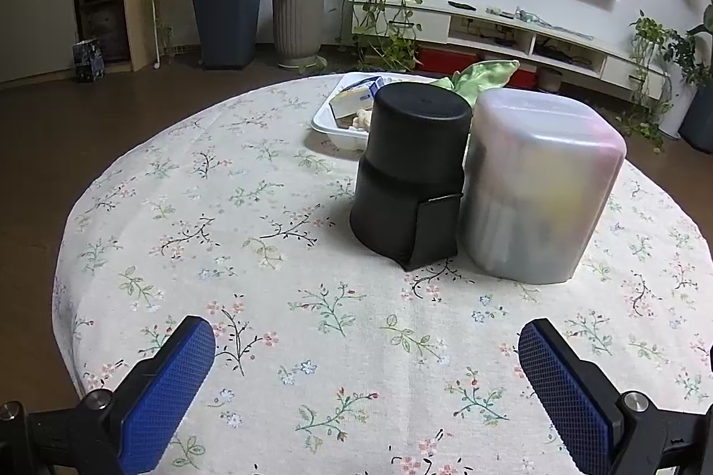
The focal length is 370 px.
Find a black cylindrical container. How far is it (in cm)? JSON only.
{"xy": [416, 169], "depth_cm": 23.8}
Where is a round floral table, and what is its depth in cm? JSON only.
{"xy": [308, 373], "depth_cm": 20.3}
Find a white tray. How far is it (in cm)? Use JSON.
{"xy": [329, 121], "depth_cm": 39.2}
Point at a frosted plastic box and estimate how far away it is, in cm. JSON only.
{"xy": [542, 187], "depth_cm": 21.9}
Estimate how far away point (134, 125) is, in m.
1.400
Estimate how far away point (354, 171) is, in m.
0.360
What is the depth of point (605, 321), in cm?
23.9
